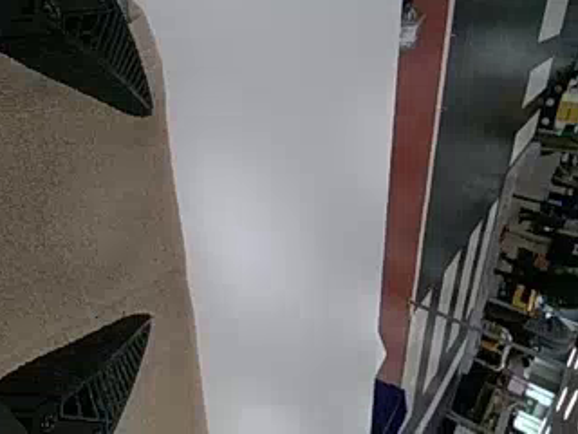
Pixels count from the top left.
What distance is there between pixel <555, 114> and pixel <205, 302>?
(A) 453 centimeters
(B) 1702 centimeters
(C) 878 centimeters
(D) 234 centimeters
C
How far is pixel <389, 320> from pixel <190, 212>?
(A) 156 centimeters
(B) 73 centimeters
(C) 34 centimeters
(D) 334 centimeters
D
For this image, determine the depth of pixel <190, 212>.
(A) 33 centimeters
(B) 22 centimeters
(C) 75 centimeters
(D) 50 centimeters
A
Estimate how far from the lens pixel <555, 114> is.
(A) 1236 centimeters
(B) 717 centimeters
B
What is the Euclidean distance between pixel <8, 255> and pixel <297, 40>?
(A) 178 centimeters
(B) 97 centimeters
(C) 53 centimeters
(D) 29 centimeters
D
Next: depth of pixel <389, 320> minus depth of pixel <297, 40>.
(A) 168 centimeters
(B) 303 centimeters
B
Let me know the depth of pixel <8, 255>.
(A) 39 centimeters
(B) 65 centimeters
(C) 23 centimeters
C
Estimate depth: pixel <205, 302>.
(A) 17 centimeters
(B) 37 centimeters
B
